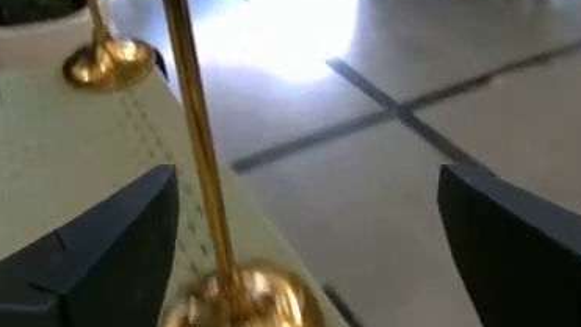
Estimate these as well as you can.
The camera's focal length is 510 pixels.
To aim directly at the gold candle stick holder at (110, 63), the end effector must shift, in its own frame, down.
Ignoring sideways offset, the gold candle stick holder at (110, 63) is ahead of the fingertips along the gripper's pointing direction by 0.256 meters.
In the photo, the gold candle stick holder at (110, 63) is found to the left of the gripper.
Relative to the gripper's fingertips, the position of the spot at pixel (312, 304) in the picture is lower.
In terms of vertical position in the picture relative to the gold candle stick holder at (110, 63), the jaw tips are further down.
